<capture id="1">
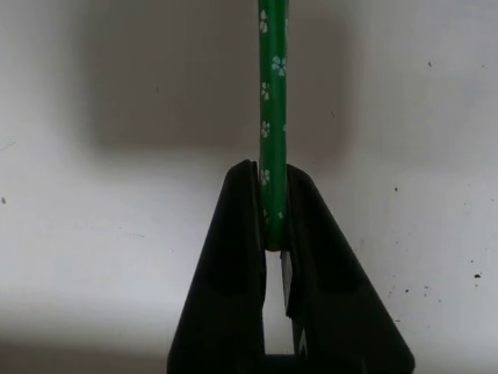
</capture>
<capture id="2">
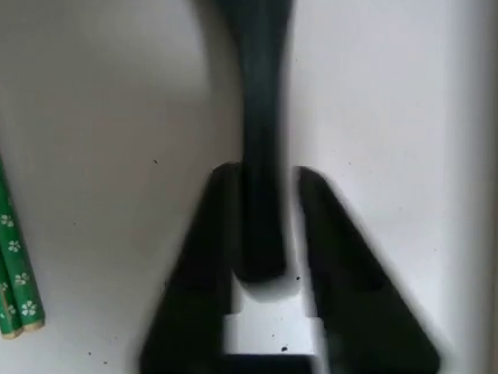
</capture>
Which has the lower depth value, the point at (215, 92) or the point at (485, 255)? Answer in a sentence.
The point at (215, 92) is nearer the lens.
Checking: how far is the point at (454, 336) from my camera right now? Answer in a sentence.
It's about 17.9 cm away.
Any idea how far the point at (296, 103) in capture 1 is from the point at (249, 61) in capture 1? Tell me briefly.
Estimated: 2.3 cm.
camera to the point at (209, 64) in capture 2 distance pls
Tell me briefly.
About 14.2 cm.
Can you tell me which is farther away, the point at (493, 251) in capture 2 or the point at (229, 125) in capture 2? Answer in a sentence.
The point at (493, 251) in capture 2 is deeper.
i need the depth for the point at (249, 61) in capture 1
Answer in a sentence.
It's about 13.5 cm away.
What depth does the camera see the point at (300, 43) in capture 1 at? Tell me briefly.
Approximately 13.1 cm.
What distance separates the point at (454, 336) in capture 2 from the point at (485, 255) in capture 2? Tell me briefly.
Estimated: 4.1 cm.
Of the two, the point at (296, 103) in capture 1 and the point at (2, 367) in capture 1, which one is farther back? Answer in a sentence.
The point at (2, 367) in capture 1, it's more distant.
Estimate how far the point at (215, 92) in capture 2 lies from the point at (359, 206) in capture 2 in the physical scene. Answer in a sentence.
They're about 7.5 cm apart.
